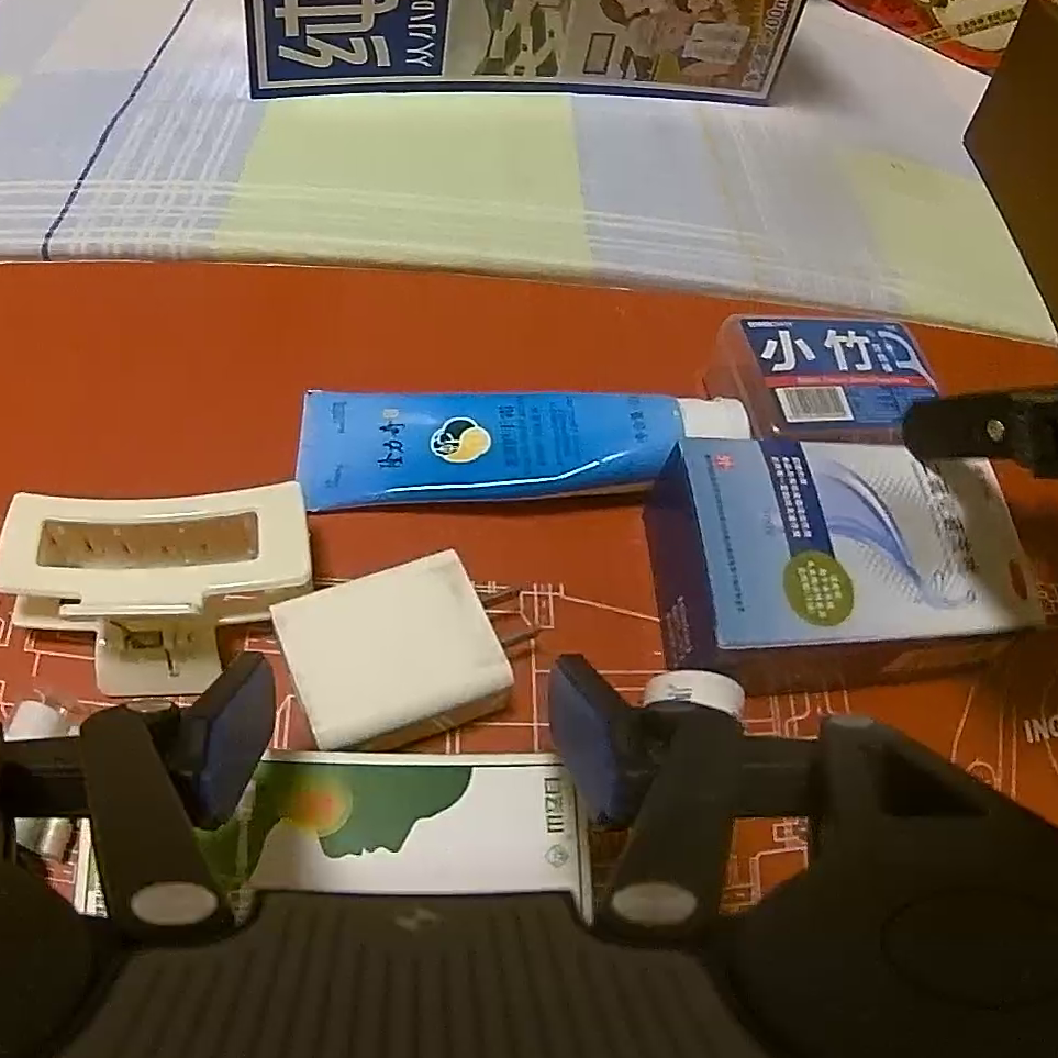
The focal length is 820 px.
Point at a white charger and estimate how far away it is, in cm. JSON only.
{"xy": [392, 657], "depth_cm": 19.2}
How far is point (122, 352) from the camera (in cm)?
27.4
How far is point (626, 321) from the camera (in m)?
0.295
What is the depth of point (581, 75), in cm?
36.7
